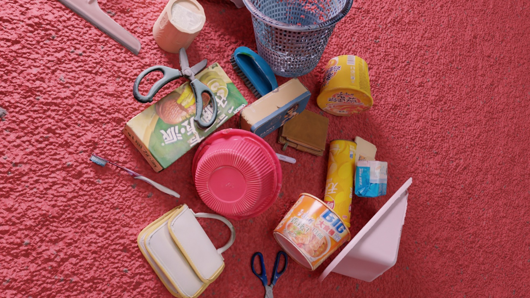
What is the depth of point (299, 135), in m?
0.921
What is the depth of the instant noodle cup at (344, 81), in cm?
96.8
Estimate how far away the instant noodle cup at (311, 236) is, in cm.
84.8
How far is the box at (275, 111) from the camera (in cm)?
85.3
